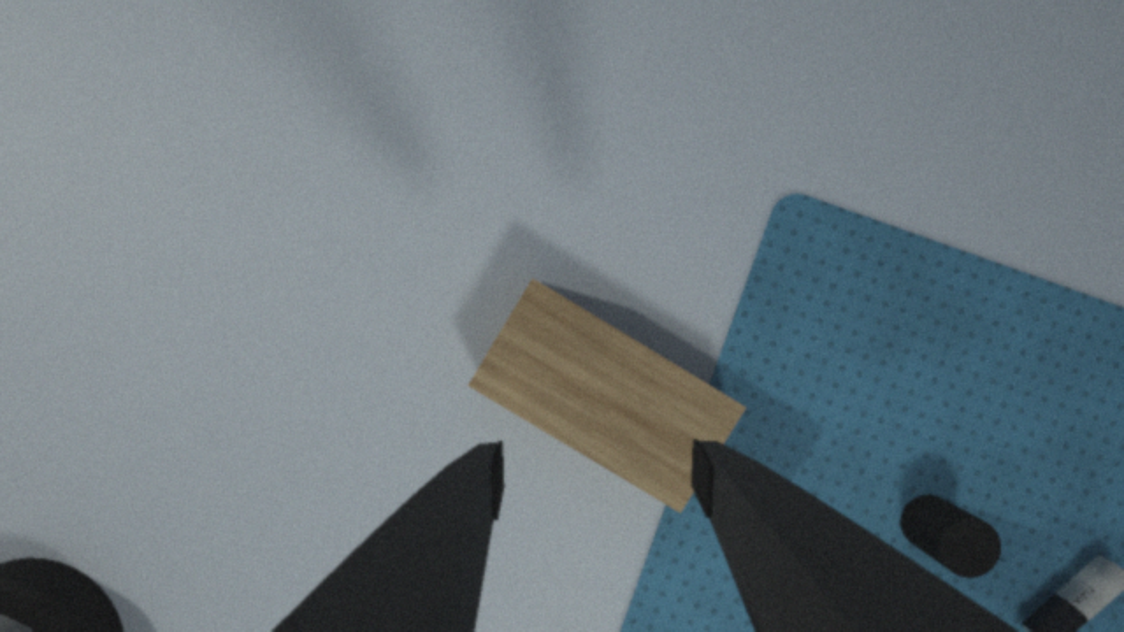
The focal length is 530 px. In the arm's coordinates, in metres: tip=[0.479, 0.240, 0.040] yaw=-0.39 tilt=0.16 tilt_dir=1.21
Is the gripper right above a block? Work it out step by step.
Block: at (603, 394)
Spot straight below the gripper: (584, 402)
Gap right in the picture ≈ 0.008 m
Gap up in the picture ≈ 0.003 m
Picture right, in the arm's axes = (cos(yaw), sin(yaw)) = (cos(-0.39), sin(-0.39)) = (0.925, -0.380)
Picture up, in the arm's axes = (-sin(yaw), cos(yaw)) = (0.380, 0.925)
Move = gap right × picture right + gap up × picture up = 0.008 × (0.925, -0.380) + 0.003 × (0.380, 0.925) = (0.009, 0.000) m
New position = tip + move = (0.479, 0.240) + (0.009, 0.000) = (0.488, 0.240) m
Distance to move = √(0.009² + 0.000²) = 0.009 m
Lined up (within 0.02 m)? 0.009 < 0.02, so yes
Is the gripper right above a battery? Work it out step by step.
Battery: at (1079, 599)
Spot straight below the gripper: (584, 402)
Gap right in the picture ≈ 0.232 m
Gap up in the picture ≈ -0.099 m
Picture right, in the arm's axes = (cos(yaw), sin(yaw)) = (cos(-0.39), sin(-0.39)) = (0.925, -0.380)
Picture up, in the arm's axes = (-sin(yaw), cos(yaw)) = (0.380, 0.925)
Move = gap right × picture right + gap up × picture up = 0.232 × (0.925, -0.380) + (-0.099) × (0.380, 0.925) = (0.177, -0.180) m
New position = tip + move = (0.479, 0.240) + (0.177, -0.180) = (0.656, 0.060) m
Distance to move = √(0.177² + (-0.180)²) = 0.252 m
Lined up (within 0.02 m)? 0.252 ≥ 0.02, so no
